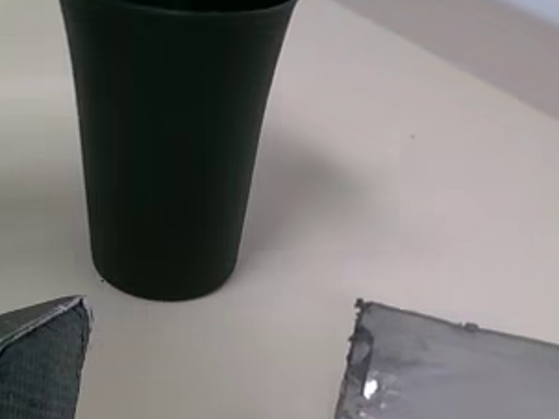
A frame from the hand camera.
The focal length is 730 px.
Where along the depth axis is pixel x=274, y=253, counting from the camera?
Depth: 307 millimetres.

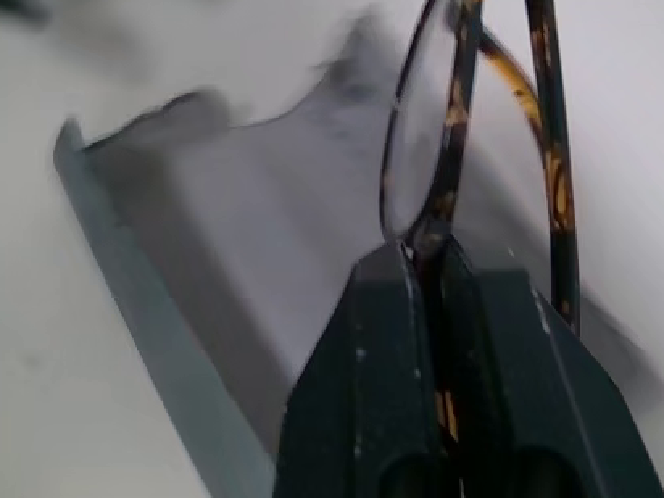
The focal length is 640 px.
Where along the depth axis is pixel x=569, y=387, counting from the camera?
Depth: 62 millimetres.

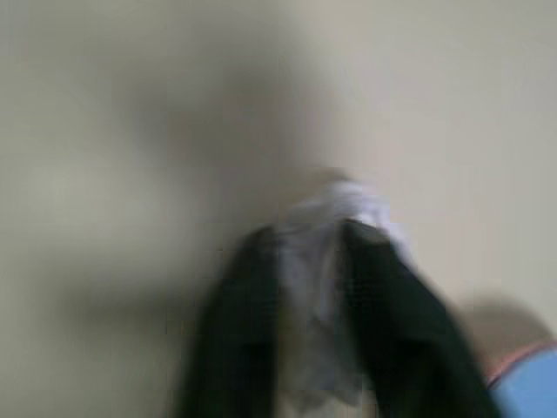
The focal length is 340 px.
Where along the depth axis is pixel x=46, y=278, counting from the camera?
Depth: 80 millimetres.

